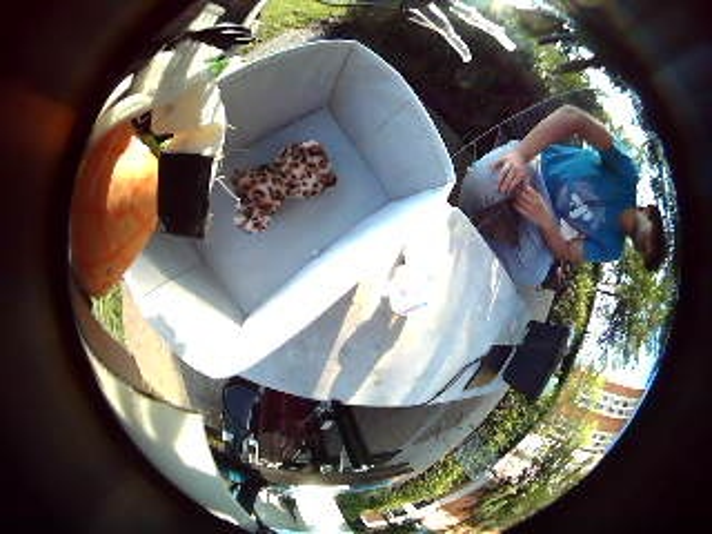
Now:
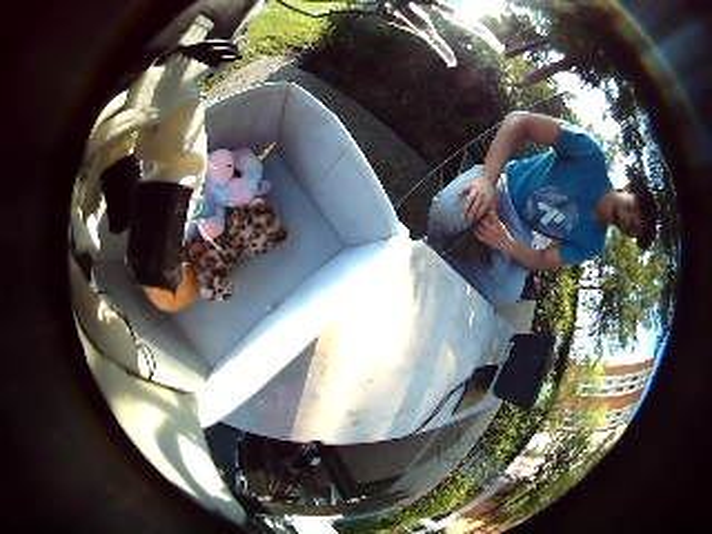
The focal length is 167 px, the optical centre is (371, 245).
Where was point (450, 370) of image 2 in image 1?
[470, 342]
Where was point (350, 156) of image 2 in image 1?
[410, 110]
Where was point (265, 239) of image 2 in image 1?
[317, 179]
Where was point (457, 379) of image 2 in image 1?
[474, 353]
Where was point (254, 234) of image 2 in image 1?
[306, 173]
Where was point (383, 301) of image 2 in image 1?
[419, 259]
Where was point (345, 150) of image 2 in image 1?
[406, 103]
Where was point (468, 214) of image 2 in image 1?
[501, 187]
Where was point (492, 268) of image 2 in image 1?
[519, 248]
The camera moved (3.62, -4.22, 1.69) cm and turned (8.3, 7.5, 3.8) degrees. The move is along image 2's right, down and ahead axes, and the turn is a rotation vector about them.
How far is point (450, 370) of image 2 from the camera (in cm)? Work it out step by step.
In image 1: (470, 342)
Lens distortion: too large to triangulate
Depth by eye ~ 45.1 cm
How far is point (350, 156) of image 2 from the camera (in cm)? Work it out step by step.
In image 1: (410, 110)
Lens distortion: too large to triangulate
Depth by eye ~ 16.5 cm
